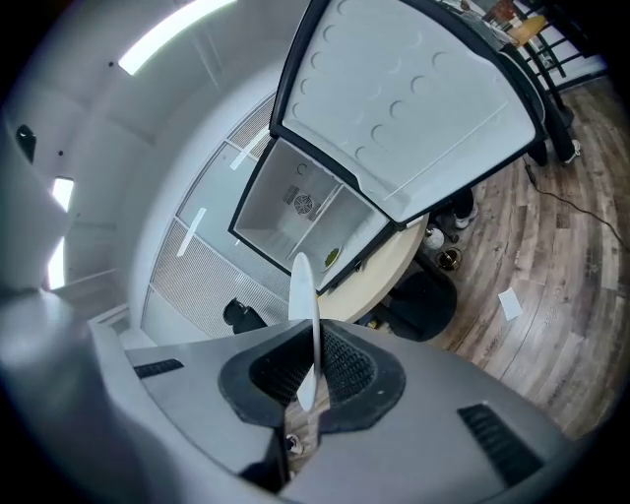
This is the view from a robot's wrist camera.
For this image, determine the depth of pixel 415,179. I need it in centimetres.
27.2 centimetres.
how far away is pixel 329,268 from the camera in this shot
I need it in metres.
I'd estimate 0.611 metres.
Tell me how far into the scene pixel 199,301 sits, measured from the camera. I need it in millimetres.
Looks like 1549 millimetres.
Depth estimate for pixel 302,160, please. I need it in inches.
It's about 22.5 inches away.
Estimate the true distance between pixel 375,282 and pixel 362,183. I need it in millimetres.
That's roughly 257 millimetres.
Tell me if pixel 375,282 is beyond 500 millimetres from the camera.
No.
